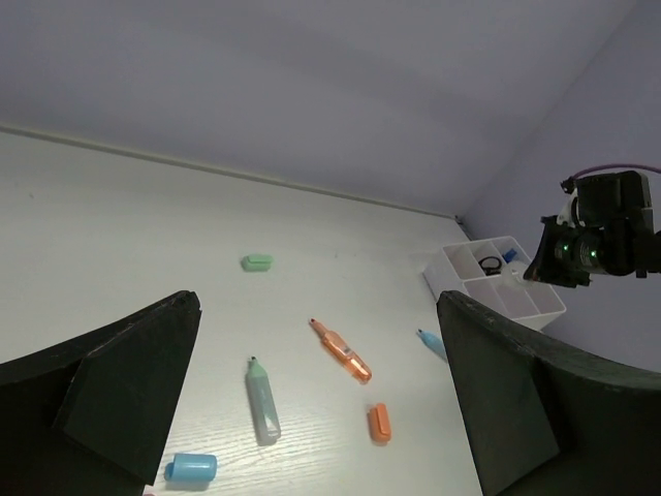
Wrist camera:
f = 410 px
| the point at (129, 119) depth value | 0.676 meters. |
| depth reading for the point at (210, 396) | 0.443 meters. |
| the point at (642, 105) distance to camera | 0.786 meters. |
